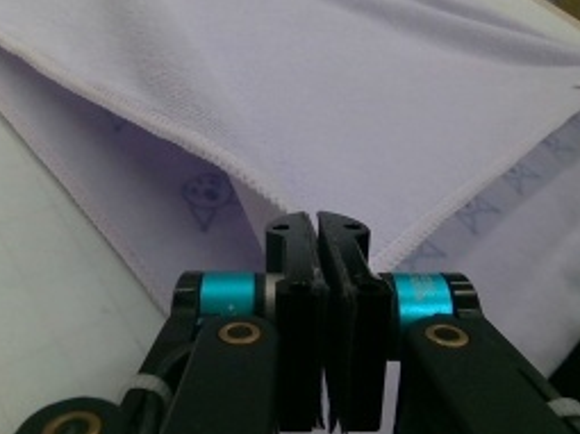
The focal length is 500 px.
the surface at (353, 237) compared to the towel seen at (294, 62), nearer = The surface at (353, 237)
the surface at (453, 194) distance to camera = 218 mm
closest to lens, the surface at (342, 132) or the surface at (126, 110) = The surface at (126, 110)
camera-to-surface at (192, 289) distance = 84 mm
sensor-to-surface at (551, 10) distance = 510 mm
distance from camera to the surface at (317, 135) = 229 mm
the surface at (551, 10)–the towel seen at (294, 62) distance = 377 mm
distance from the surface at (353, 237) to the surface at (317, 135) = 137 mm
